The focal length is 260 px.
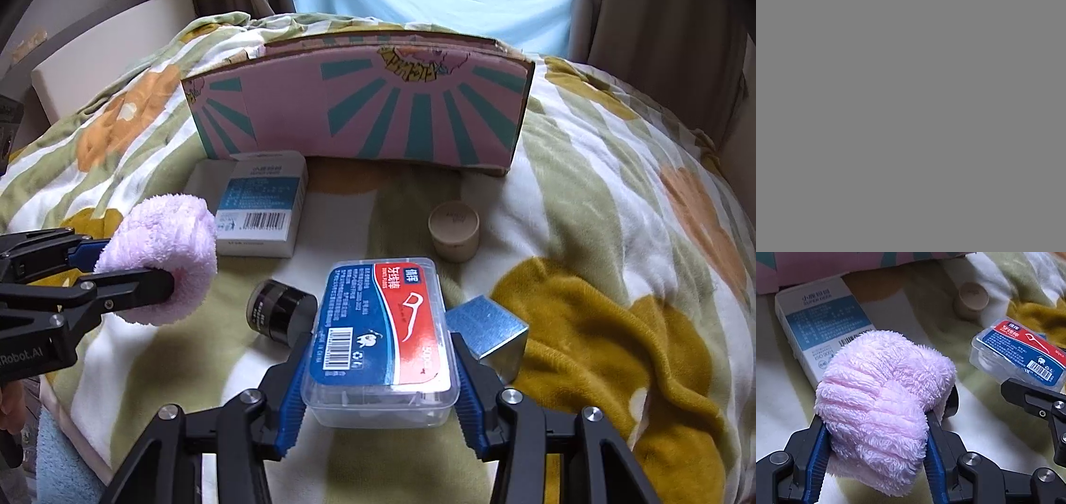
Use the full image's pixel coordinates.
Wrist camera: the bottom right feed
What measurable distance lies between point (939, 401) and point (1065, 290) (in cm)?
37.0

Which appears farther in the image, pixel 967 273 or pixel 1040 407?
pixel 967 273

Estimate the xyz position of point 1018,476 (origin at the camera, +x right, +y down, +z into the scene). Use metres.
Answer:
(0.038, 0.035, 0.080)

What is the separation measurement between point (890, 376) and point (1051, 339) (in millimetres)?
268

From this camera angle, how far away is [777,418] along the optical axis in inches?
6.76

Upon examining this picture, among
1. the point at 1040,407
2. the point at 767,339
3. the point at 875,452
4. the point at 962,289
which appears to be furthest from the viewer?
the point at 962,289

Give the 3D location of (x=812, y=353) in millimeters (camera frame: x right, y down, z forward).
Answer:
(-75, -18, 186)

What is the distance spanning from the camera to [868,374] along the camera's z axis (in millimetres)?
111

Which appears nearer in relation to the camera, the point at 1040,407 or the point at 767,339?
the point at 1040,407

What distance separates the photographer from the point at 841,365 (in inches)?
4.35

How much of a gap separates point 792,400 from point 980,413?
161 millimetres

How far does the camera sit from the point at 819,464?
0.280 feet

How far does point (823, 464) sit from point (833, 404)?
0.03 m

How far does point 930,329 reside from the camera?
25.8 centimetres

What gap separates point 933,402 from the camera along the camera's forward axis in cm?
11.7

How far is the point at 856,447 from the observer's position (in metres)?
0.10

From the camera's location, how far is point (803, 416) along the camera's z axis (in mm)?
181

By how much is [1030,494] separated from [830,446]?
81mm

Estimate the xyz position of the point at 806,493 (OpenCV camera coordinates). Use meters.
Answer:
(-0.031, 0.037, 0.069)

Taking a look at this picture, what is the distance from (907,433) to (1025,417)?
0.561 ft

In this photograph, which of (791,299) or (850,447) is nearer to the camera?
(850,447)

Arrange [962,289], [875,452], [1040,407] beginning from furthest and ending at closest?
1. [962,289]
2. [1040,407]
3. [875,452]

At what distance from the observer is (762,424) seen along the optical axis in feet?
0.54
